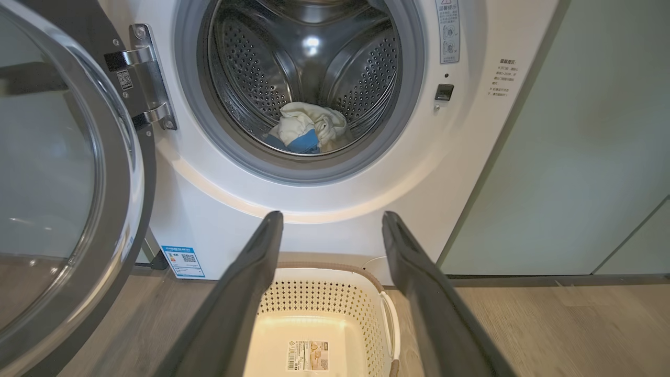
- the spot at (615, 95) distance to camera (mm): 344
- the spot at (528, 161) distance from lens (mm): 407
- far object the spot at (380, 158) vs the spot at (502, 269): spot at (502, 269)
